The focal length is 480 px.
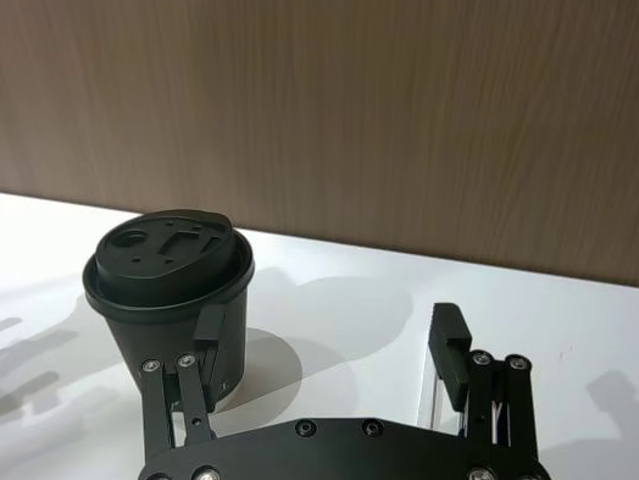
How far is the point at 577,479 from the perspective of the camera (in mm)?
261

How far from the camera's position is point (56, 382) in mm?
304

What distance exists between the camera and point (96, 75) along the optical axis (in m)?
0.444

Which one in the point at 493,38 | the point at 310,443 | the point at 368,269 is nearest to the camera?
the point at 310,443

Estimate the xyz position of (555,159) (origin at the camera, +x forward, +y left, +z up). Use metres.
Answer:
(0.369, -0.178, 0.061)

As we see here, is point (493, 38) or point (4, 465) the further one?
point (493, 38)

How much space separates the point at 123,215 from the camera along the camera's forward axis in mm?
507

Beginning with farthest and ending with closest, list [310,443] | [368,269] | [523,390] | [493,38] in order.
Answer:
[368,269] > [493,38] > [523,390] > [310,443]

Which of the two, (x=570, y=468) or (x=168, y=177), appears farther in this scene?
(x=168, y=177)

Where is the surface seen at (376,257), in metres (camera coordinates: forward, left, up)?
(0.440, -0.051, -0.016)

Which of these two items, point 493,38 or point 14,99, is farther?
point 14,99

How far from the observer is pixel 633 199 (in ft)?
1.200

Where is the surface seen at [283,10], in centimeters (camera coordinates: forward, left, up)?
(37.2, 2.8, 17.7)

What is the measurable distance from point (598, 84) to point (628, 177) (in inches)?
2.90

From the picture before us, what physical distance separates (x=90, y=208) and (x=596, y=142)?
490 mm

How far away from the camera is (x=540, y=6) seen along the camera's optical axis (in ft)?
1.071

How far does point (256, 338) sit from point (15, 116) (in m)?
0.378

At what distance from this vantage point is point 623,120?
0.344m

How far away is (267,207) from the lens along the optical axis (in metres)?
0.461

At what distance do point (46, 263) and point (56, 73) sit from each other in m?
0.184

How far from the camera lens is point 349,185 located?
42.6cm

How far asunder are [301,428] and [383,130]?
311 millimetres

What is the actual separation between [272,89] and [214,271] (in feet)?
0.713
